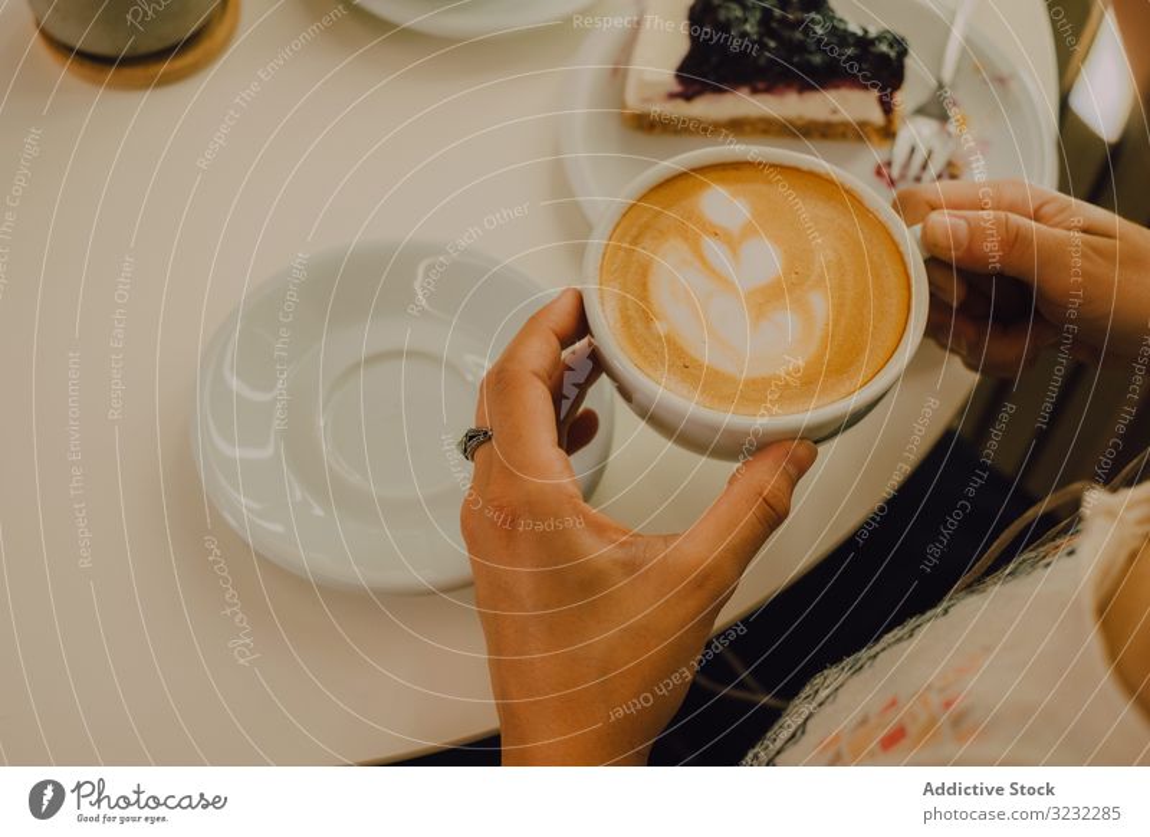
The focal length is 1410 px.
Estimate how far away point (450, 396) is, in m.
0.509
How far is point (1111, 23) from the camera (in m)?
0.573
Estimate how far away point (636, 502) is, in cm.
50.4
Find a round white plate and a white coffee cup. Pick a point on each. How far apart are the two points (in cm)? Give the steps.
Round white plate: at (362, 412), depth: about 50.5 cm
White coffee cup: at (735, 424), depth: about 44.2 cm
Gap in the image plane: about 12.6 cm
Depth gap = 50.5 - 44.2 = 6.3 cm
Total distance = sqrt(gap in the image plane^2 + depth gap^2) = sqrt(12.6^2 + 6.3^2) = 14.1 cm
